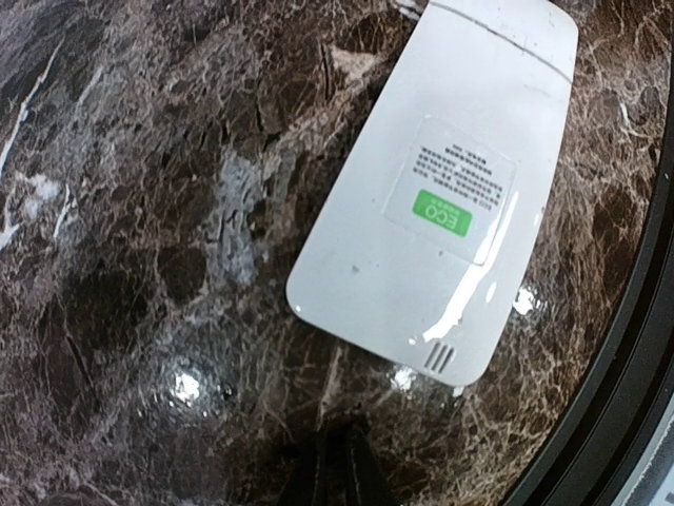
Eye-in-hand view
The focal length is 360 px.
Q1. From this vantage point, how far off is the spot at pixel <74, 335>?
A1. 96 mm.

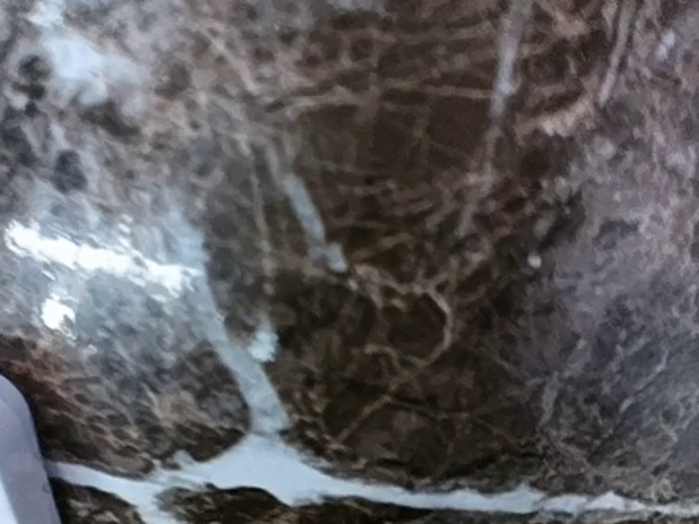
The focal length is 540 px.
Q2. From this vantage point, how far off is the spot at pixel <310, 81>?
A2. 62 mm.

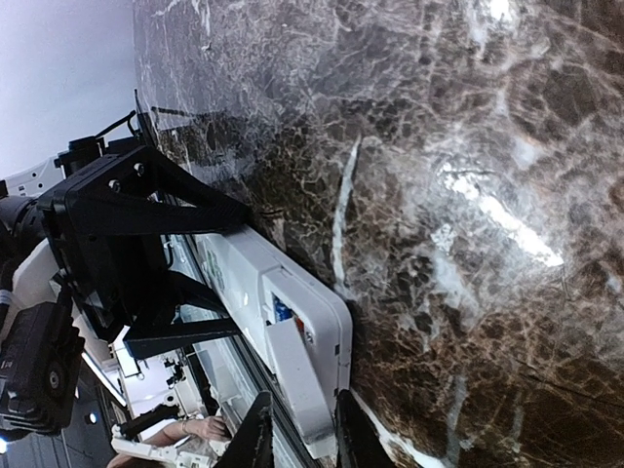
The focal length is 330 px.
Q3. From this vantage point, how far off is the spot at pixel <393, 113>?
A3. 65 mm.

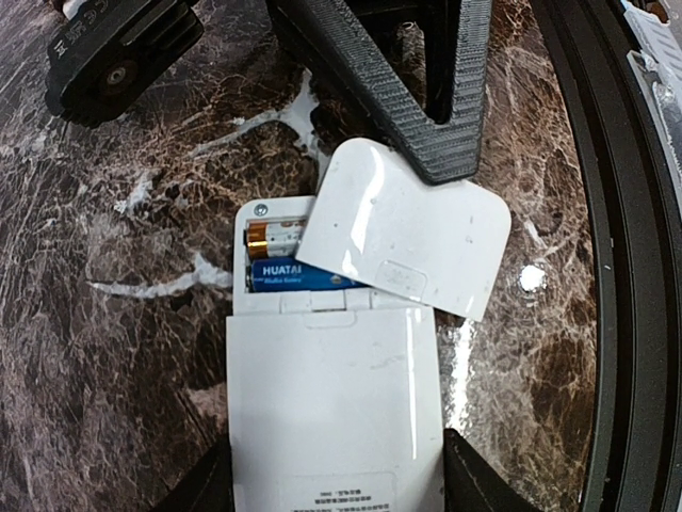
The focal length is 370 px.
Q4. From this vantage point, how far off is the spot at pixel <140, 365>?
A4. 105 mm.

